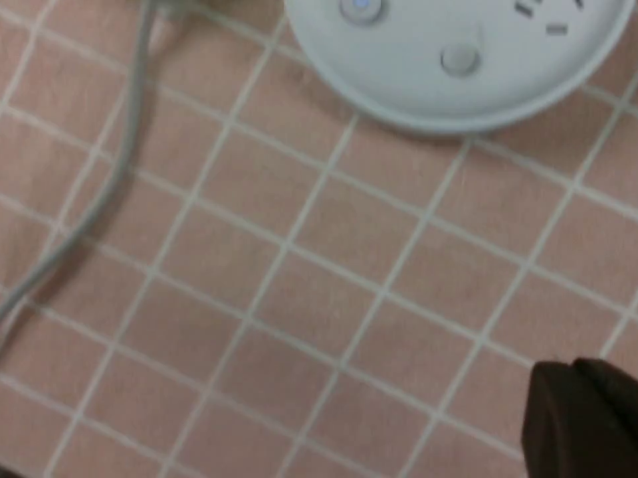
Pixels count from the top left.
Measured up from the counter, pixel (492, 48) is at 1.2 in.
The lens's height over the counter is 10.2 in.
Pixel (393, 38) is 1.2 in above the counter.
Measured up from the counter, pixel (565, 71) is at 1.1 in.
